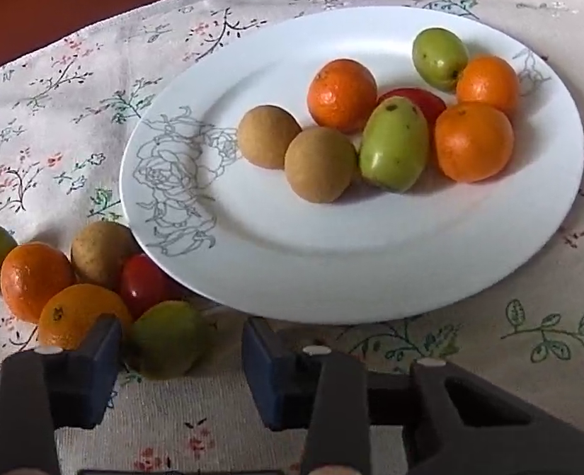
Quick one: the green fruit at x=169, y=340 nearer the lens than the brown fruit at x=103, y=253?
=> yes
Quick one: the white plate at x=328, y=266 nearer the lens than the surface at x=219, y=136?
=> yes
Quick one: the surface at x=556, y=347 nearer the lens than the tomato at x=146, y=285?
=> yes
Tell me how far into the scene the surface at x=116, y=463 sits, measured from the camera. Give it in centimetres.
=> It's roughly 15.2 cm from the lens.
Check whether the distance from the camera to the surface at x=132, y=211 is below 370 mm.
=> yes
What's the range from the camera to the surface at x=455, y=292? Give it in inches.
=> Around 6.3 in.
